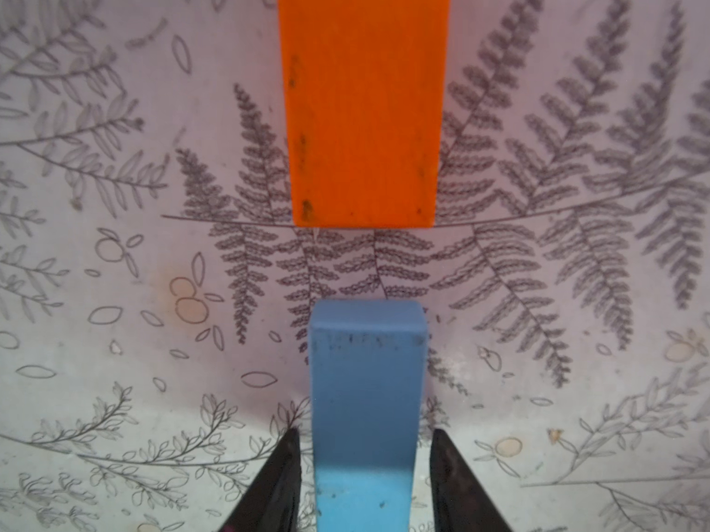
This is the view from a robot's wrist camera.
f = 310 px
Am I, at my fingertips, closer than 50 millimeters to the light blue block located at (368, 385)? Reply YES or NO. YES.
